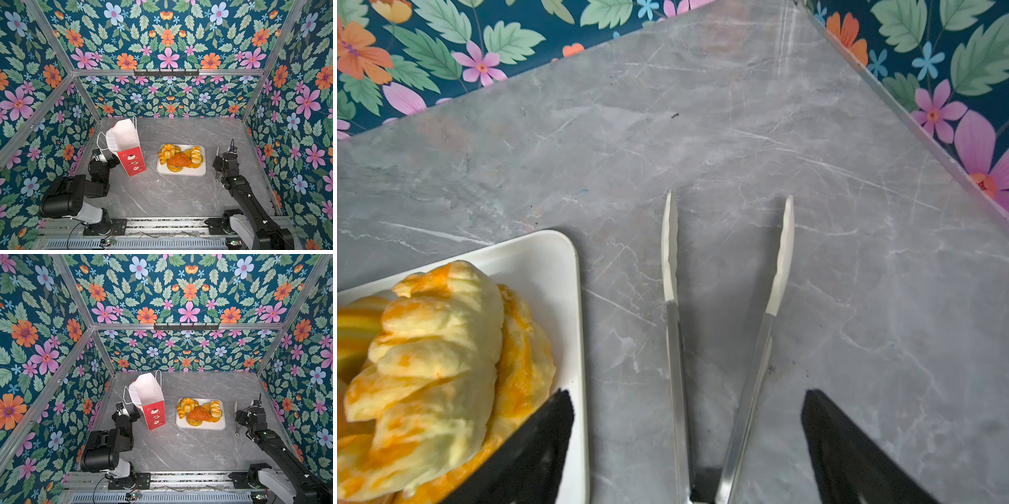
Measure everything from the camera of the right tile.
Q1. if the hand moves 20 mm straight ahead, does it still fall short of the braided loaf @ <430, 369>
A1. Yes

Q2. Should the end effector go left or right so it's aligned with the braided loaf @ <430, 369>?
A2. Left

